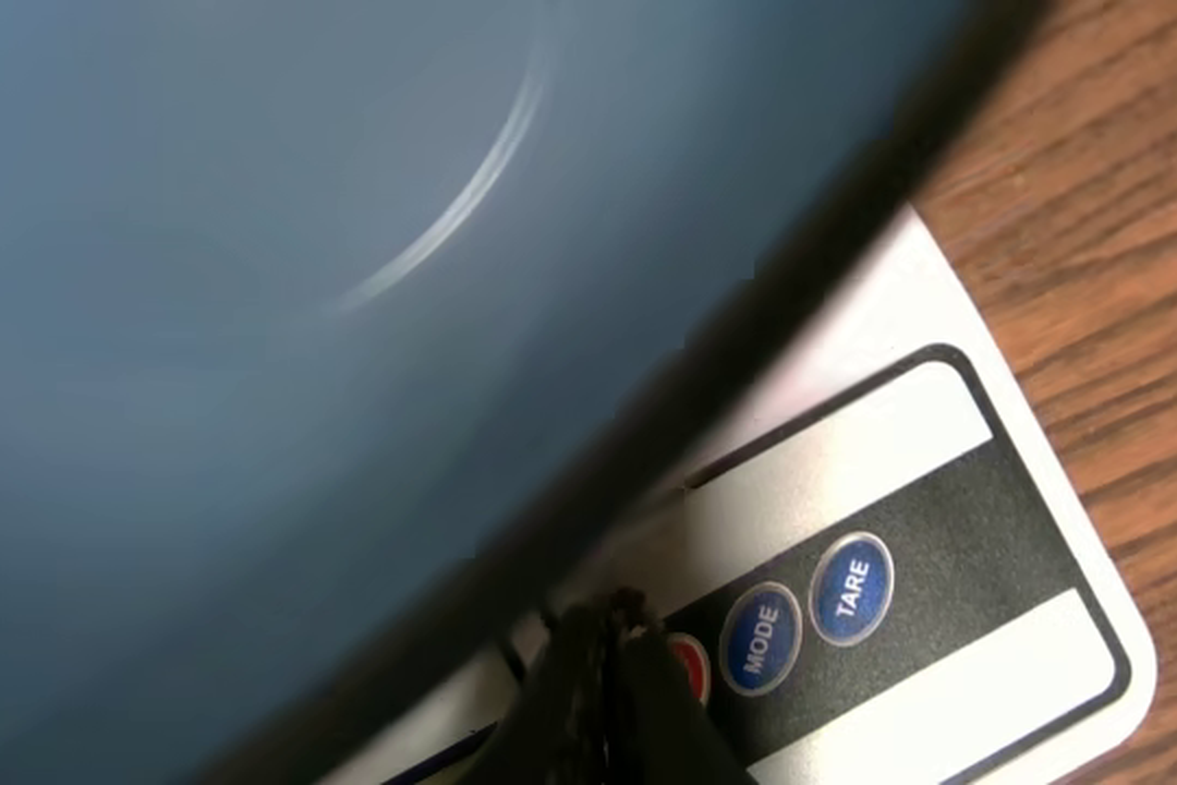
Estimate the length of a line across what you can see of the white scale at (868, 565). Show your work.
Physical size ~ 7.0 cm
Edge pixels: (738, 411), (1108, 748)
Size in the image = sqrt((1108 - 738)**2 + (748 - 411)**2) = 500 px
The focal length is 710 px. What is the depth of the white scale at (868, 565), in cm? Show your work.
Depth = focal length * physical size / size in the image = 710 * 7.0 / 500 = 9.9 cm
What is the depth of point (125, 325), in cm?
11.1
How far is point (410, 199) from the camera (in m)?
0.11
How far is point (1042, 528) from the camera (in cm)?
9.7
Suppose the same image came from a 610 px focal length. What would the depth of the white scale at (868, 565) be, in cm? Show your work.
Depth = focal length * physical size / size in the image = 610 * 7.0 / 500 = 8.5 cm
